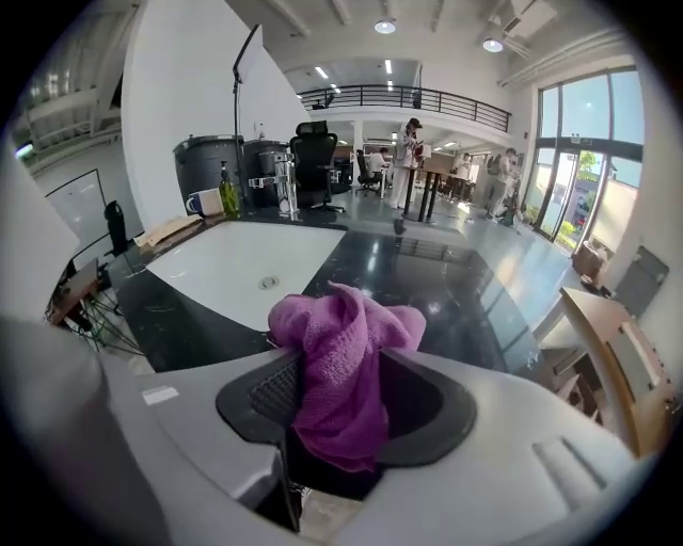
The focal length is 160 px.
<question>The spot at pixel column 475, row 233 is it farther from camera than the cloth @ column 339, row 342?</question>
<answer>Yep</answer>
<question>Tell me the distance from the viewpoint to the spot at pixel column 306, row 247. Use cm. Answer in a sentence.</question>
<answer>The z-distance from the camera to the spot at pixel column 306, row 247 is 31.9 cm.</answer>
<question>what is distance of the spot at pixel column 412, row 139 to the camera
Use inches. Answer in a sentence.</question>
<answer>From where the picture was taken, the spot at pixel column 412, row 139 is about 78.1 in away.</answer>
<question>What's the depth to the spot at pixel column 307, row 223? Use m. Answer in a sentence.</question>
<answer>The distance between the lens and the spot at pixel column 307, row 223 is 0.408 m.</answer>
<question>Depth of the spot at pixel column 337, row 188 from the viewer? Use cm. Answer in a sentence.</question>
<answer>Measured from the camera, the spot at pixel column 337, row 188 is 189.9 cm away.</answer>
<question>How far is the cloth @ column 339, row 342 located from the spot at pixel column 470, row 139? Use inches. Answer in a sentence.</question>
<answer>From the cloth @ column 339, row 342 to the spot at pixel column 470, row 139 it is 241.0 in.</answer>
